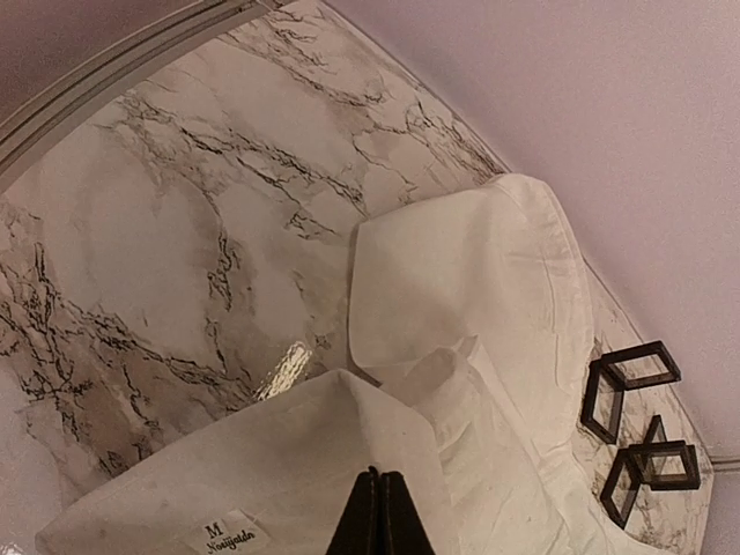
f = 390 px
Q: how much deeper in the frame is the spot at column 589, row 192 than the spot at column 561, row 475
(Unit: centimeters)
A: 8.5 cm
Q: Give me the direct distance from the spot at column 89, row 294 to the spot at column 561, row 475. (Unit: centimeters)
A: 35.6 cm
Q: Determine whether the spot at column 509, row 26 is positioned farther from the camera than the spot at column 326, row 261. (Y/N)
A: Y
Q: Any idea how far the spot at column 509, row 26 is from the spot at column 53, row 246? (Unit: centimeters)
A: 37.0 cm
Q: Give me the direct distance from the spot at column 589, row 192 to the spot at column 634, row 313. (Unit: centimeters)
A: 20.0 cm
